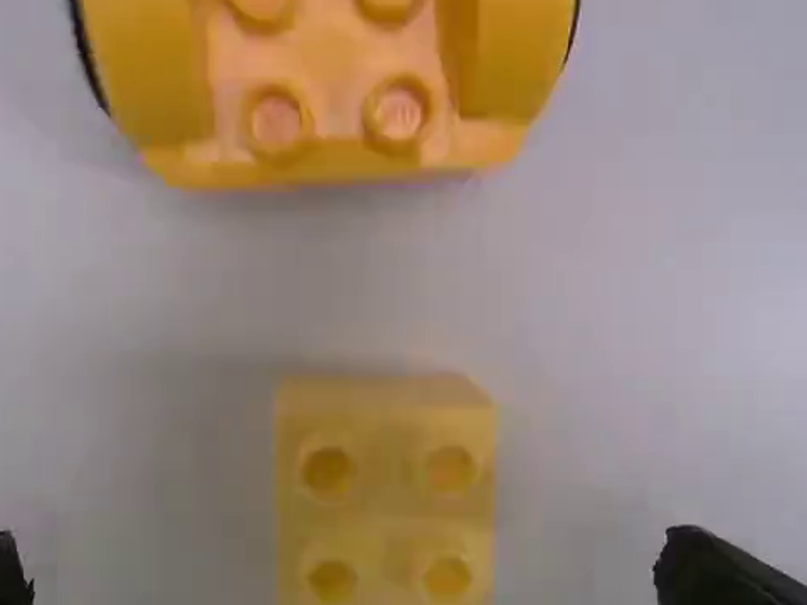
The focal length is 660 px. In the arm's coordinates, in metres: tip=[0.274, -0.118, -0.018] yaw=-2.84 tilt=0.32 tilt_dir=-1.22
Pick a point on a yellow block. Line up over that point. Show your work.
Yellow block: pixel (385, 515)
Going straight down, the gripper lands at: (343, 567)
Error right in the picture ~ 0.006 m
Error up in the picture ~ 0.008 m
Picture right, in the arm's axes = (cos(yaw), sin(yaw)) = (cos(-2.84), sin(-2.84)) = (-0.955, -0.297)
Picture up, in the arm's axes = (-sin(yaw), cos(yaw)) = (0.297, -0.955)
Move = error right * picture right + error up * picture up = 0.006 * (-0.955, -0.297) + 0.008 * (0.297, -0.955) = (-0.003, -0.009) m
New position = tip + move = (0.274, -0.118) + (-0.003, -0.009) = (0.271, -0.127) m
Length of the move = sqrt((-0.003)**2 + (-0.009)**2) = 0.009 m
Lined up already (within 0.02 m)? 0.009 < 0.02, so yes
